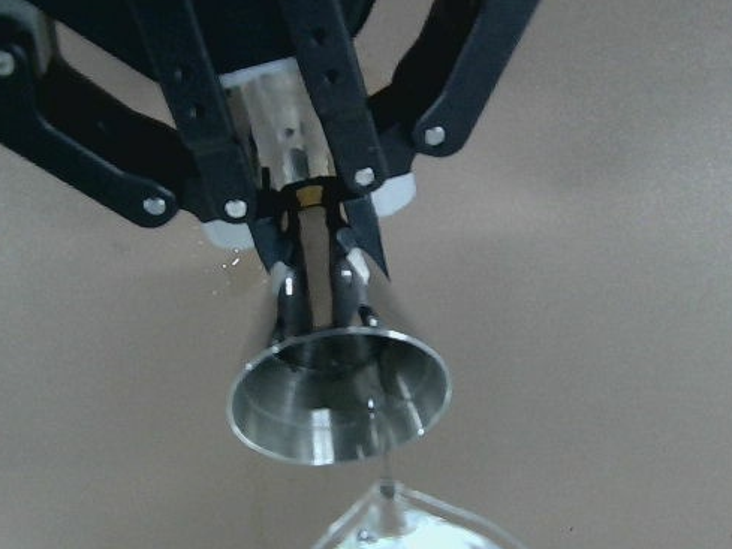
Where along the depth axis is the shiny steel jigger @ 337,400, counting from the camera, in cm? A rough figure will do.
about 17 centimetres
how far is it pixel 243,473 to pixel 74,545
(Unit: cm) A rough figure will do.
about 11 centimetres
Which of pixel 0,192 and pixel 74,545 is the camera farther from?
pixel 74,545
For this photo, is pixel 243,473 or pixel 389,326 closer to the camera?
pixel 389,326
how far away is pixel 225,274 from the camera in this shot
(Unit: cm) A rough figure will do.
about 33 centimetres
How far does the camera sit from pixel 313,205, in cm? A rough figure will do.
about 16 centimetres
